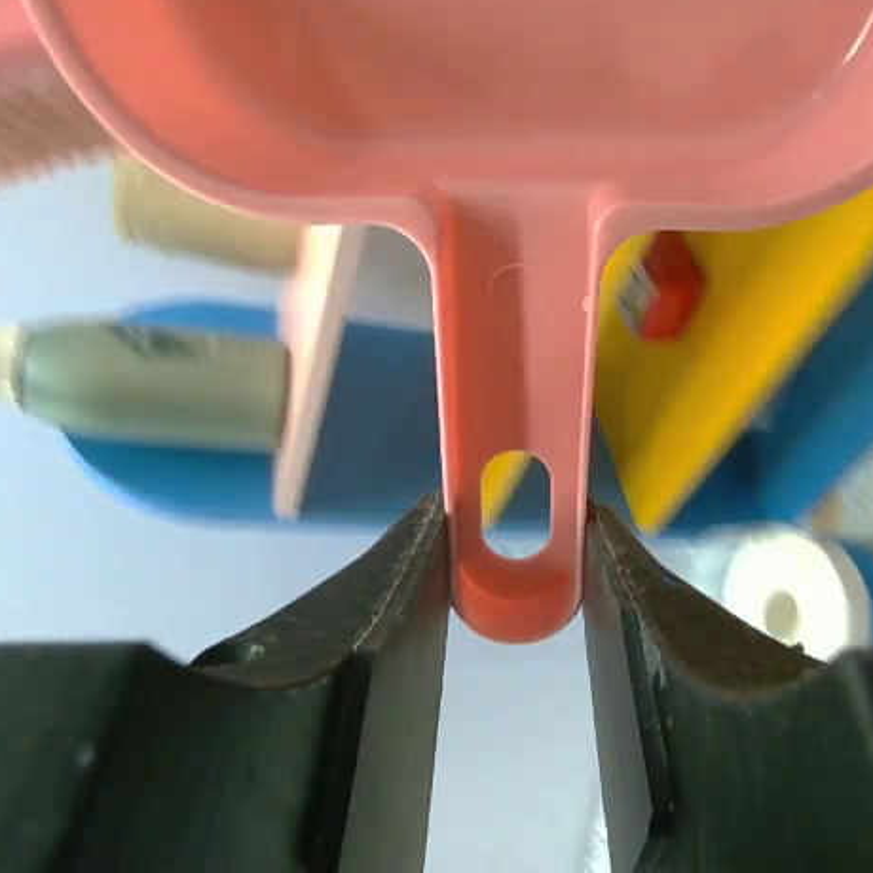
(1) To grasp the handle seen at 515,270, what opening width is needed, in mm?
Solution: 25 millimetres
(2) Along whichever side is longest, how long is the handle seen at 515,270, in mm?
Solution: About 79 millimetres.
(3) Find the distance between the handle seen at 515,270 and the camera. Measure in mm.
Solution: About 119 millimetres from the camera.
